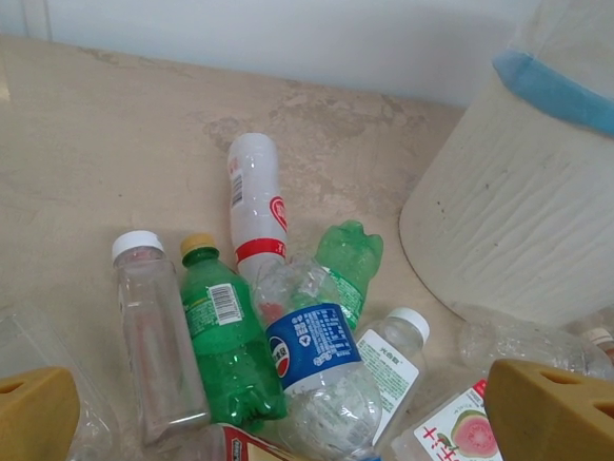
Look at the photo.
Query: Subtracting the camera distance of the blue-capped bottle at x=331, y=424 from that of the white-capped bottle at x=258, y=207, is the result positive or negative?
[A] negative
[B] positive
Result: B
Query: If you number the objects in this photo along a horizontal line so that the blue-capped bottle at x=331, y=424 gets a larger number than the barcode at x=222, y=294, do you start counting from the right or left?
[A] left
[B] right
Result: A
